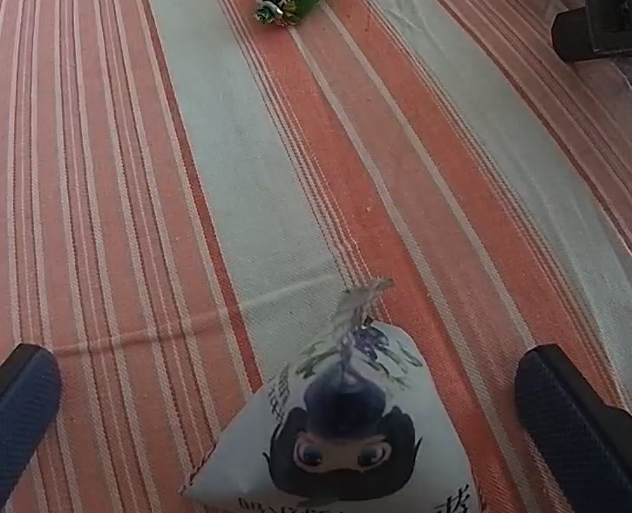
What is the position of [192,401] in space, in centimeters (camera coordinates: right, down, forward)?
(-2.6, 3.2, 11.0)

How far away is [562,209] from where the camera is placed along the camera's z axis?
0.139m

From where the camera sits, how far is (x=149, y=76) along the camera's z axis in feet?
0.520

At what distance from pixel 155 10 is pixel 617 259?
17.6 cm

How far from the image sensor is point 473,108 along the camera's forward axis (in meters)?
0.157

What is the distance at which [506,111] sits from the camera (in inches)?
6.19

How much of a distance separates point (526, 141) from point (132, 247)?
0.116m

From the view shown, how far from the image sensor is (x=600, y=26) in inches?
4.50

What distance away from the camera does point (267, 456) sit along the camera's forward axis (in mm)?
87

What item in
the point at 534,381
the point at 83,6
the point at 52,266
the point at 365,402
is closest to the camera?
the point at 365,402

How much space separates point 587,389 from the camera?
0.299ft

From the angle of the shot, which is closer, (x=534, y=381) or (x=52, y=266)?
(x=534, y=381)

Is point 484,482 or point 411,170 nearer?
point 484,482

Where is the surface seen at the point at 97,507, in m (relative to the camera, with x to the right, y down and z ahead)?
(-0.044, 0.054, 0.097)

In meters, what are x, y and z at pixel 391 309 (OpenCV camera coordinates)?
(0.018, 0.012, 0.123)

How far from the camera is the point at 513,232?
0.444 ft

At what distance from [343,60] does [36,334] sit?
0.123 meters

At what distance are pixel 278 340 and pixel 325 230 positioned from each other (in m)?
0.031

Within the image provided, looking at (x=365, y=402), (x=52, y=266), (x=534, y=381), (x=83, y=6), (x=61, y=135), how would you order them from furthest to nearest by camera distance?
(x=83, y=6) → (x=61, y=135) → (x=52, y=266) → (x=534, y=381) → (x=365, y=402)

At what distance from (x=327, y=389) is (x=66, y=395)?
0.064 meters

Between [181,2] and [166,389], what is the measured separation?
0.143 metres

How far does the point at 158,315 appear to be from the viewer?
0.393 feet

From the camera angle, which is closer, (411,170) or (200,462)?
(200,462)
